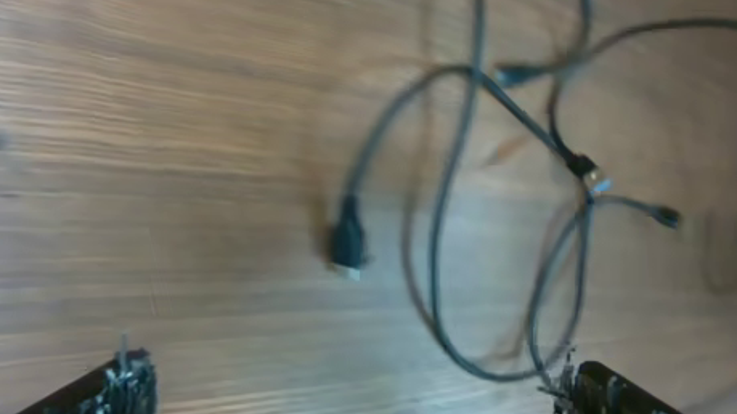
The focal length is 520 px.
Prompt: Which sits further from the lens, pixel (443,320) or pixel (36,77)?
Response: Pixel (443,320)

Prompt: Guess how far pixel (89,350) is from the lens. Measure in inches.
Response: About 10 in

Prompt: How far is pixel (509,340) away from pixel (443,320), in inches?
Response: About 3 in

